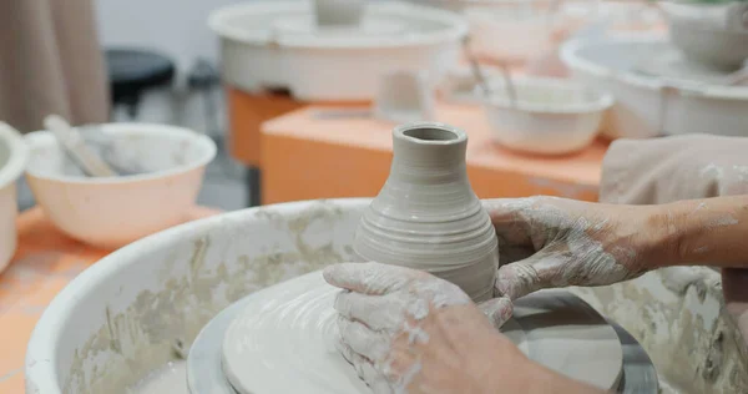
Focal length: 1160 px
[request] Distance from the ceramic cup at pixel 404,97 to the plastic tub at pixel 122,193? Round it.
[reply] roughly 0.6 metres
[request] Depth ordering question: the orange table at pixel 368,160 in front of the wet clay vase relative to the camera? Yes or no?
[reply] no
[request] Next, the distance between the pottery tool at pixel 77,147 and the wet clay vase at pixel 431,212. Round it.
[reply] roughly 0.6 metres
